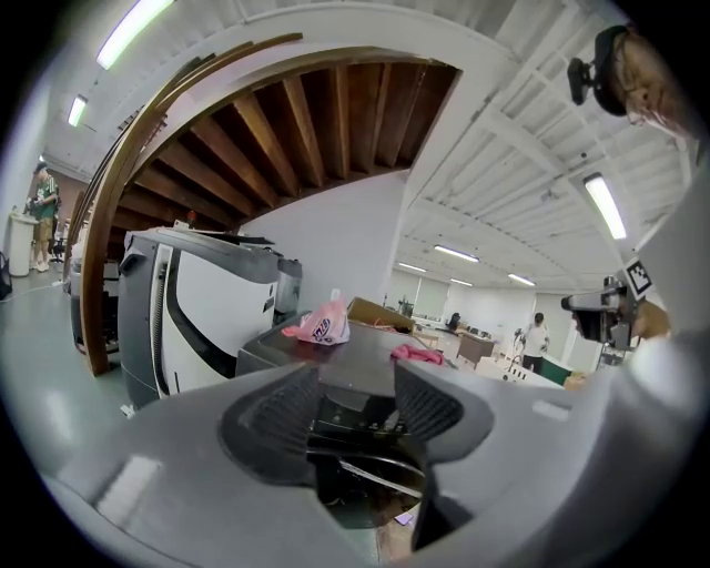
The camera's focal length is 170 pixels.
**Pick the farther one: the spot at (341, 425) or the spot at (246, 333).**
The spot at (246, 333)

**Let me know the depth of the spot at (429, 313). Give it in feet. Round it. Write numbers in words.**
Sixteen feet

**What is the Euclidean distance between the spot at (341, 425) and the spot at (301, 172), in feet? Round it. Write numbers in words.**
Six feet

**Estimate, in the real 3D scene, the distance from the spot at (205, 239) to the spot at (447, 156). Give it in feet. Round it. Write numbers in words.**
Six feet

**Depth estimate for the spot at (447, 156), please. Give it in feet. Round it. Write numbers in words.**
Four feet

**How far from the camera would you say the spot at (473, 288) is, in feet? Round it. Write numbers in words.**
Sixteen feet

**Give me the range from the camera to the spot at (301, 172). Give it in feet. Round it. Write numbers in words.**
Four feet

